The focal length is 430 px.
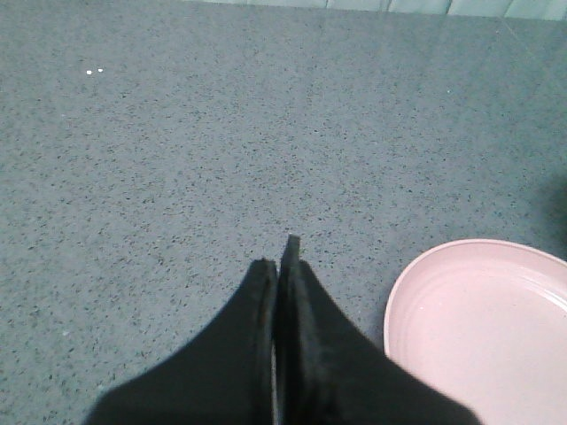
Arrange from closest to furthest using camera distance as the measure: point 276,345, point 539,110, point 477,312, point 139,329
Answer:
point 276,345, point 139,329, point 477,312, point 539,110

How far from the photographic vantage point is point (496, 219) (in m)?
0.399

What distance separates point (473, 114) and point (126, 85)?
1.309 ft

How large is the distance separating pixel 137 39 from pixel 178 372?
1.847 feet

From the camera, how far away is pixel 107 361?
28.2 centimetres

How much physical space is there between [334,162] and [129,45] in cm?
30.6

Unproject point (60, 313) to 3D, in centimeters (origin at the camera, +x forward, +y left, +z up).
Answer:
(30.1, 15.4, -8.3)

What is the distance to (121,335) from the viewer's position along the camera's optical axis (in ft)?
0.968

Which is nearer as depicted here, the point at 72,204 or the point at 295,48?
the point at 72,204

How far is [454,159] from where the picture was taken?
452 mm

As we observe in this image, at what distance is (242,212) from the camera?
378 mm

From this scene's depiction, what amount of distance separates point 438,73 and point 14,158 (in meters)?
0.493

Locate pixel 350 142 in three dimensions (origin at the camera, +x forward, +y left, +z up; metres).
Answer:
(0.456, -0.069, 0.052)

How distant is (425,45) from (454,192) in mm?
290

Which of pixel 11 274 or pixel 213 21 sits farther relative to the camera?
pixel 213 21

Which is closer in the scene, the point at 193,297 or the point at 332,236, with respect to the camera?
the point at 193,297

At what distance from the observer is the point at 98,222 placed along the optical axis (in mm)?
356

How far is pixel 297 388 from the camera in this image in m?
0.078

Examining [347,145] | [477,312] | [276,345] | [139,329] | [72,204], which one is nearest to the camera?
[276,345]

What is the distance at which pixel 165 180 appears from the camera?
0.395 m

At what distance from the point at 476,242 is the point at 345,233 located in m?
0.102

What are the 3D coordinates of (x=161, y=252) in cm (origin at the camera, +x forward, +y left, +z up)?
(34.2, 9.6, -4.7)

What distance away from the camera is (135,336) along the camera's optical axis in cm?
29.5
